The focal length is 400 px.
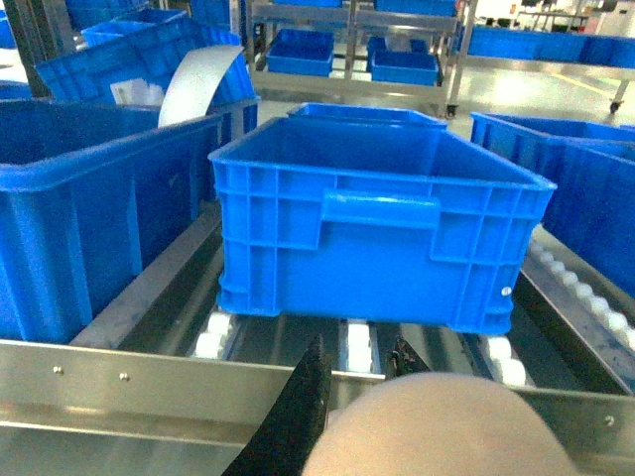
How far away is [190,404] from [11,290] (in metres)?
0.167

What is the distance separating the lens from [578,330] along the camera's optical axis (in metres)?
0.398

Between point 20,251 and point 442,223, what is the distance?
1.135 ft

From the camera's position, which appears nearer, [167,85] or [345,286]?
[345,286]

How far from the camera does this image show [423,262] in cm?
38.3

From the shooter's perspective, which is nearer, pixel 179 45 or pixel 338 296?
pixel 338 296

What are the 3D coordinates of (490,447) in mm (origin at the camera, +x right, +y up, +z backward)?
(26, -33, -64)

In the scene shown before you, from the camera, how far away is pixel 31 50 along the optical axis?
0.886 metres

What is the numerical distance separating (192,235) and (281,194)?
25.5 centimetres

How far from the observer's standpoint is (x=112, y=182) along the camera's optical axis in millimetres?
387

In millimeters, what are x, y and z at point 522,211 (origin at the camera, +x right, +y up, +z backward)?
(177, 31, -358)

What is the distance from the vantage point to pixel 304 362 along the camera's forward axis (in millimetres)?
88

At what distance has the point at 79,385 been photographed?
1.111ft

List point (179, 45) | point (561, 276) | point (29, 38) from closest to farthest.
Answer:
point (561, 276) → point (179, 45) → point (29, 38)

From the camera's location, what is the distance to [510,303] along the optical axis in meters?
0.401

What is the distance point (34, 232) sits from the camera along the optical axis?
0.298 meters

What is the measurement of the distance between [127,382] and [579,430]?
0.385 metres

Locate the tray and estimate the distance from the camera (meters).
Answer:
(382, 263), 0.386 meters
